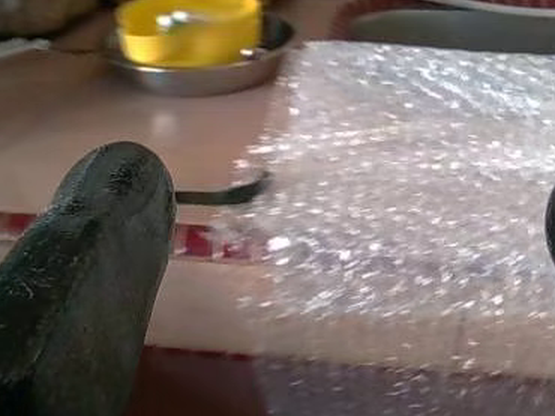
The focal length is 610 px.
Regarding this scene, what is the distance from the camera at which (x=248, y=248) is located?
0.299 metres

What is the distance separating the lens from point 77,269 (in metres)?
0.070

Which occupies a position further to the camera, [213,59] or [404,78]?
[213,59]

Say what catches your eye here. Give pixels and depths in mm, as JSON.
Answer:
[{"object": "wrap", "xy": [489, 188], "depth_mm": 297}]

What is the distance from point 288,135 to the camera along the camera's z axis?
0.351m

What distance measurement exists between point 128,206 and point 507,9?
67.9 centimetres

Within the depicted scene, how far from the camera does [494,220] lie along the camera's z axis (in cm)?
28.3

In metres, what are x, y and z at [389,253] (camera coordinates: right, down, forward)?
(0.053, 0.021, 0.283)

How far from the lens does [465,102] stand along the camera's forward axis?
355 mm

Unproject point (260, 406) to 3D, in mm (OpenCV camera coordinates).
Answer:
(-10, 122, 387)

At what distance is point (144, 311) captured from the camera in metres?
0.091

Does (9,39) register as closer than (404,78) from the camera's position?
No

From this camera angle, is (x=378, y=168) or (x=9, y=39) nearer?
(x=378, y=168)

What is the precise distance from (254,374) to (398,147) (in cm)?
15.4

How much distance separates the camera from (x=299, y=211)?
30.6cm

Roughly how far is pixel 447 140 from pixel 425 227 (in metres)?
0.069

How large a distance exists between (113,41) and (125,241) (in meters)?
0.447

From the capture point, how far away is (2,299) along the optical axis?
0.216 feet
